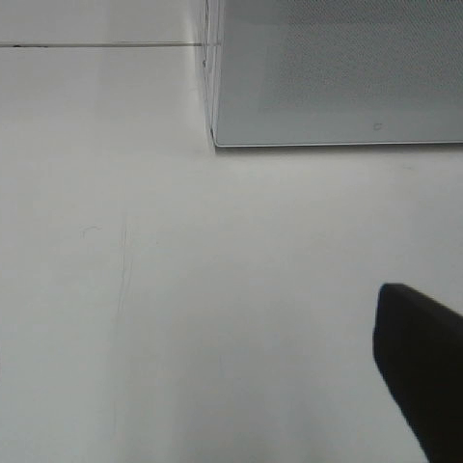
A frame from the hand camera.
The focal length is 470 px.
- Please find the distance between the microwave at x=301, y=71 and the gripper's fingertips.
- 392mm
